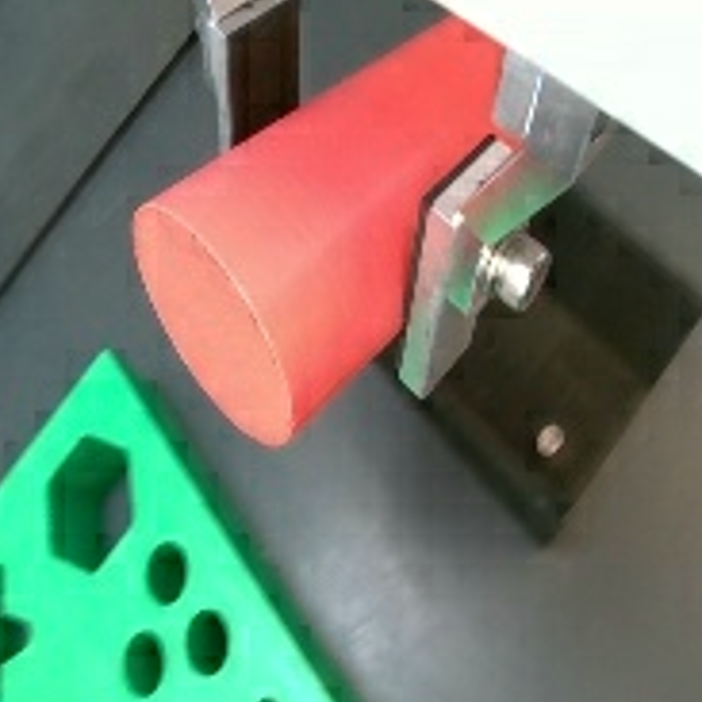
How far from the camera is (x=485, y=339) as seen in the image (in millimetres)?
315

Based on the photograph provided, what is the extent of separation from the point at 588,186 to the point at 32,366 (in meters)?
0.341

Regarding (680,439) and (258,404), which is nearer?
(258,404)

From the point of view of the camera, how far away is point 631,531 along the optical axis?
28.5 centimetres

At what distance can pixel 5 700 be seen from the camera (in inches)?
10.48

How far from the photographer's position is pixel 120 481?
1.108 feet

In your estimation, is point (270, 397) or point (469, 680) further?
point (469, 680)

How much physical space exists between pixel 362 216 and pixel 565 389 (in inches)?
8.02

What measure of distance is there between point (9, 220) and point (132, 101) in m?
0.100

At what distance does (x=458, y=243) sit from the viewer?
4.44 inches

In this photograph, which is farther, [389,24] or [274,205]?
[389,24]

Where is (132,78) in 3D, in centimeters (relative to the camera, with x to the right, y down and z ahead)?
(-14.6, -13.7, 39.5)

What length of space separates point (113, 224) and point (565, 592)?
313 mm

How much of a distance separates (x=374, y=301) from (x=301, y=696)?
0.164 m

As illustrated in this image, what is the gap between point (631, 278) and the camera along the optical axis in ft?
0.940

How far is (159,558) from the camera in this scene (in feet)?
0.914

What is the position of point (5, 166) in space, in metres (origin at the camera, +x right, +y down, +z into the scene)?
(-0.223, -0.090, 0.372)

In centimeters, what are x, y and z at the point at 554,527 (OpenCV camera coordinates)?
(8.0, 5.3, 24.3)

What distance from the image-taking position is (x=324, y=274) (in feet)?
0.395

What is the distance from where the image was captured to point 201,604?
26.2 cm

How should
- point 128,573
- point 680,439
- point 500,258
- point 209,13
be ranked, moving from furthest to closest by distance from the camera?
point 680,439 → point 128,573 → point 209,13 → point 500,258

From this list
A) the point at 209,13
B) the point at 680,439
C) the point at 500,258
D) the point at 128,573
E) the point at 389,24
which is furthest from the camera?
the point at 389,24

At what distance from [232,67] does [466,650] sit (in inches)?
8.90
